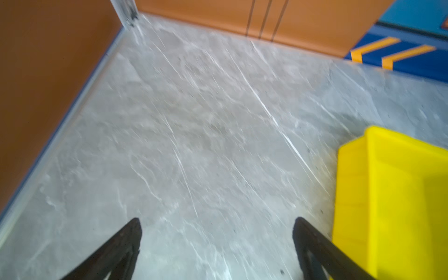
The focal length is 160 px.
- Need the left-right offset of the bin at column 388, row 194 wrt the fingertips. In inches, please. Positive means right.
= +12.0
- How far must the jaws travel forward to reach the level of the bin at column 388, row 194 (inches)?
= 5.8
